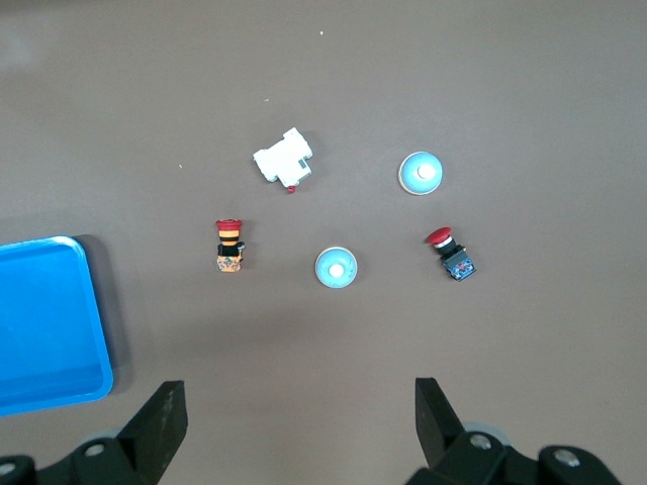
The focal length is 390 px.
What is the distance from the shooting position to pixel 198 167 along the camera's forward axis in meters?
0.60

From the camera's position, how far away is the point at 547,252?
0.60 metres

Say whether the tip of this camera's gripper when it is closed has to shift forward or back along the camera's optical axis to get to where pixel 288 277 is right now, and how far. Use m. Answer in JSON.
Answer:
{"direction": "forward", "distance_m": 0.450}

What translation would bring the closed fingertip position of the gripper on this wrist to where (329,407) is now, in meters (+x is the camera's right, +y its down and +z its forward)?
(0.016, 0.205, 0.466)

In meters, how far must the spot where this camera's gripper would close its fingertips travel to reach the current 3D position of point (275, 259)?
0.46

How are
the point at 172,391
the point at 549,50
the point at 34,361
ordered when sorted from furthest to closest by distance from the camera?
1. the point at 34,361
2. the point at 549,50
3. the point at 172,391

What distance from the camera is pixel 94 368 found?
2.067ft

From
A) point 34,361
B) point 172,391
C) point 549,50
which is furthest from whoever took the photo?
point 34,361

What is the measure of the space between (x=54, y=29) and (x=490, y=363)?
2.780ft

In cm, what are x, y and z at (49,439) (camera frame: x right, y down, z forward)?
(-46.2, 32.5, 64.7)

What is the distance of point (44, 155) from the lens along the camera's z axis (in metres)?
0.60

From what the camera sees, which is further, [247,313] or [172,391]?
[247,313]

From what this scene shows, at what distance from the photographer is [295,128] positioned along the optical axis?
59.6 cm

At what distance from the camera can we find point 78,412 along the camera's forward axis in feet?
2.10

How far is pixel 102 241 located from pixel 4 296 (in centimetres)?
18.5

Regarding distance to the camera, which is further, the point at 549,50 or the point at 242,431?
the point at 242,431

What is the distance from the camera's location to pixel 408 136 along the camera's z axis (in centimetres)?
59.1

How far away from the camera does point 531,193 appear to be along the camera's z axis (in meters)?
0.59

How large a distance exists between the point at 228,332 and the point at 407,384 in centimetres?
29.7

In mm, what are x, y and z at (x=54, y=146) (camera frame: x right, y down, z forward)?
(-423, -153, 604)

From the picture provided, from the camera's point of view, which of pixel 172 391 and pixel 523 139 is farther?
pixel 523 139

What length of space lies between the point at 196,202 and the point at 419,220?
34.5cm

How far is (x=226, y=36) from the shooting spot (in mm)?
583

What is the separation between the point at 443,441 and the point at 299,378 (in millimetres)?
543

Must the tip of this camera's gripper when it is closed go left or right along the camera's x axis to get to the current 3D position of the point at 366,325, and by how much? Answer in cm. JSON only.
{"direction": "right", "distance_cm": 7.5}

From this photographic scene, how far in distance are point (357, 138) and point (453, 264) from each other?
236 millimetres

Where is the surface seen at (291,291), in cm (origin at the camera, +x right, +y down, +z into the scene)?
(-5.4, 7.4, 61.6)
